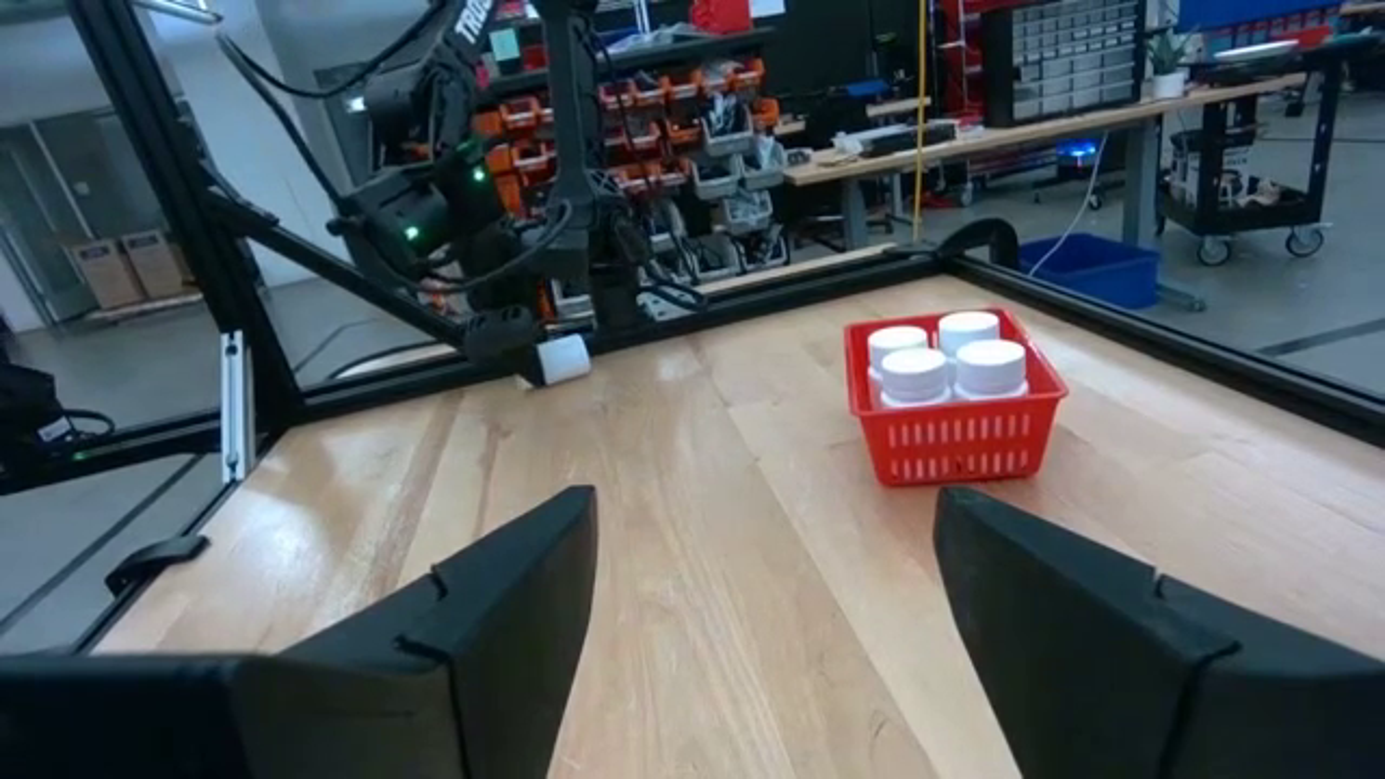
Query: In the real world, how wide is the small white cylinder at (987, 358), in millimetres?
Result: Just about 35 mm.
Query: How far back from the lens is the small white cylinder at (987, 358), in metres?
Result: About 0.388 m from the camera.
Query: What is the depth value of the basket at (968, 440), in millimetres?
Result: Roughly 391 mm.
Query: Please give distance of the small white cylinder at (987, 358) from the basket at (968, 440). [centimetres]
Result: My estimate is 4.7 cm.
